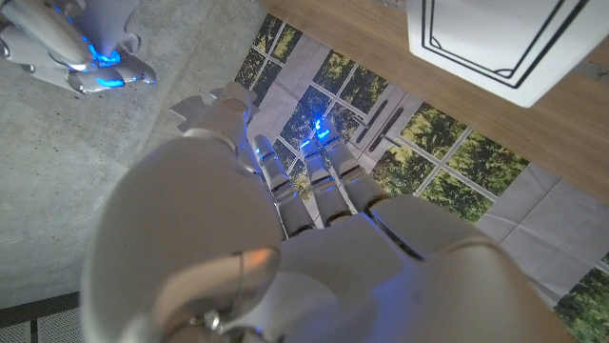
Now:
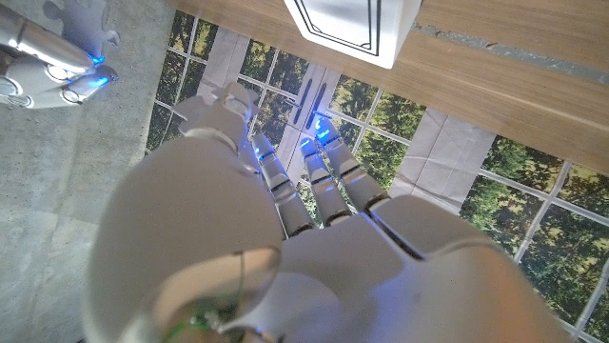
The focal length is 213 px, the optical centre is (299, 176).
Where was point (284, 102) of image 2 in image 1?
[352, 118]
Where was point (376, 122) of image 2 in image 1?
[455, 164]
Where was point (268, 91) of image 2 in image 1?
[337, 104]
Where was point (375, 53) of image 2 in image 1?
[514, 84]
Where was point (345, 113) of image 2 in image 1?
[419, 145]
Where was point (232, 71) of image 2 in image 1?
[305, 78]
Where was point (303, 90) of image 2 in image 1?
[374, 109]
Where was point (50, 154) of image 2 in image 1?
[139, 118]
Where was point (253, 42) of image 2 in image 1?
[333, 53]
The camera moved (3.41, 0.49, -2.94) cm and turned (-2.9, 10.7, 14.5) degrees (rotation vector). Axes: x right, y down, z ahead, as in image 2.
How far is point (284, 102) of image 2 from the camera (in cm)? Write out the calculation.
Same point in image 1: (352, 118)
Lens distortion: small
Corrected for the turn = (352, 118) rotated by (2.9, -10.7, -14.5) degrees = (295, 101)
Parallax in x = 295 − 284 = 11 px
Pixels from centre = 295 − 299 = -4 px
Depth = (focal length × move right − pixels from centre × move ahead) ÷ parallax = (213 × 3.41 − (-4) × (-2.94)) ÷ 11 = (726.33 − 11.76) ÷ 11 = 714.57 ÷ 11 = 65.0 cm
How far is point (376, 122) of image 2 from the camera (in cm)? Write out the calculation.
Same point in image 1: (455, 164)
Lens distortion: small
Corrected for the turn = (455, 164) rotated by (2.9, -10.7, -14.5) degrees = (394, 125)
Parallax in x = 394 − 376 = 18 px
Pixels from centre = 394 − 299 = 95 px
Depth = (focal length × move right − pixels from centre × move ahead) ÷ parallax = (213 × 3.41 − 95 × (-2.94)) ÷ 18 = (726.33 − (-279.3)) ÷ 18 = 1005.63 ÷ 18 = 55.9 cm
